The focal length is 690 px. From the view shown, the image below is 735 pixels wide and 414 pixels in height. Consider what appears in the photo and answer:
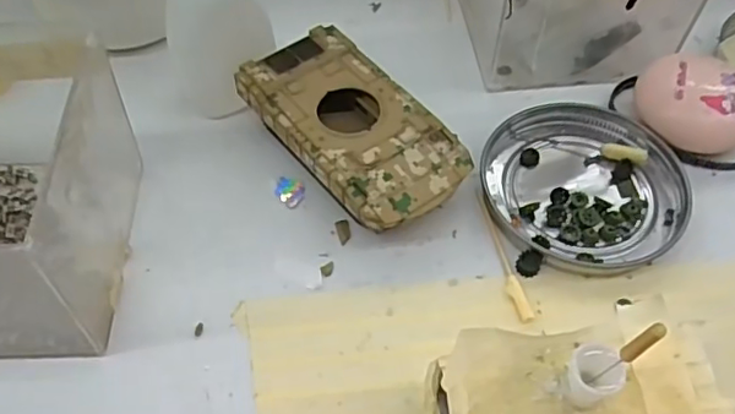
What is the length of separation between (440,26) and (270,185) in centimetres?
12.4

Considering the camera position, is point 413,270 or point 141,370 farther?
point 413,270

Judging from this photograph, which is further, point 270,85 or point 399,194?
point 270,85

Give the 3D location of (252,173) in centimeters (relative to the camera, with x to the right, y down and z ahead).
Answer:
(-4.7, -1.4, 28.3)

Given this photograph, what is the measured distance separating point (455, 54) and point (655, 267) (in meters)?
0.135

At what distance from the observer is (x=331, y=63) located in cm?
28.5

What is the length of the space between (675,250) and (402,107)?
11.8 centimetres

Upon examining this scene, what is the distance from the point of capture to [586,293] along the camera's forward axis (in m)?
0.250

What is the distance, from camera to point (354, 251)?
0.854ft

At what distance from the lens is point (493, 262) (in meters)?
0.257

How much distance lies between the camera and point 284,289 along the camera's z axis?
0.822 ft

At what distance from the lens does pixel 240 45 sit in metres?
0.282

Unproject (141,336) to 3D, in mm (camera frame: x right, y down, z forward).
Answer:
(-78, 45, 239)

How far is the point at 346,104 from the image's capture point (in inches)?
11.22

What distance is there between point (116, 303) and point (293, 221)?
71 mm

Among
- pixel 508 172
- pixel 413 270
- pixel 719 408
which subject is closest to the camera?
pixel 719 408

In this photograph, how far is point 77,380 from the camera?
229mm

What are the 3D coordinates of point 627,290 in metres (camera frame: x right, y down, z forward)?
(0.095, 0.031, 0.252)

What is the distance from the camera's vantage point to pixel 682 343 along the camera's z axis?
0.206 m

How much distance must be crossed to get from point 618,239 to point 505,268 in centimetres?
4.7

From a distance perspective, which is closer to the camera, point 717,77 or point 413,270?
point 413,270

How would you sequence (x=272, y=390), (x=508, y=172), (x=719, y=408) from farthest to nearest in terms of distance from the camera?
1. (x=508, y=172)
2. (x=272, y=390)
3. (x=719, y=408)
